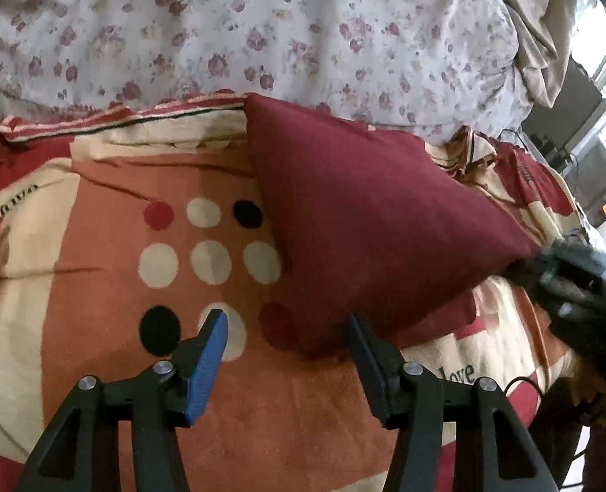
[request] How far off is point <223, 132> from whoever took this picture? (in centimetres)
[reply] 29.0 centimetres
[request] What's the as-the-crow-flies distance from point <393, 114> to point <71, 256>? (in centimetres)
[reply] 46.8 centimetres
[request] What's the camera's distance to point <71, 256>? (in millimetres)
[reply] 145 millimetres
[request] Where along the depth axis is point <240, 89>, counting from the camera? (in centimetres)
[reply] 29.3 centimetres
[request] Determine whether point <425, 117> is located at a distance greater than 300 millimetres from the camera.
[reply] yep
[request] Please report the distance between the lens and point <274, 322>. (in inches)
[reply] 6.7 inches
